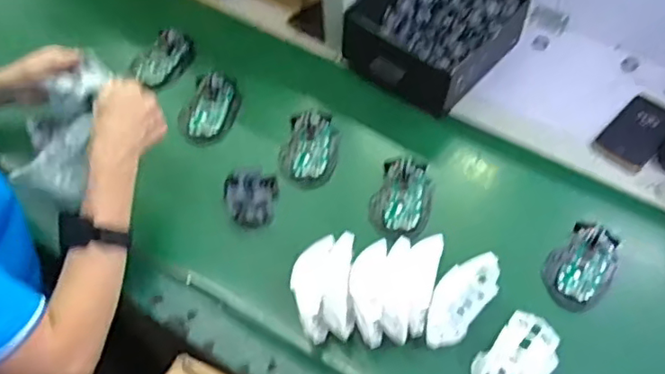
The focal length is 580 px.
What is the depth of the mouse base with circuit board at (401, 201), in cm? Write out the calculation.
Opposite edges: (405, 155), (405, 235)
Physical size ≈ 10.3 cm
Size in the image = 235 − 155 = 80 px
Distance from the camera = focal length × physical size / size in the image = 580 × 10.3 / 80 = 74.7 cm
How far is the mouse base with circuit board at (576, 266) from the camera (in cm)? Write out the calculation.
Opposite edges: (613, 234), (555, 302)
Physical size ≈ 10.5 cm
Size in the image = √((613 − 555)² + (302 − 234)²) = 89 px
Distance from the camera = focal length × physical size / size in the image = 580 × 10.5 / 89 = 68.4 cm
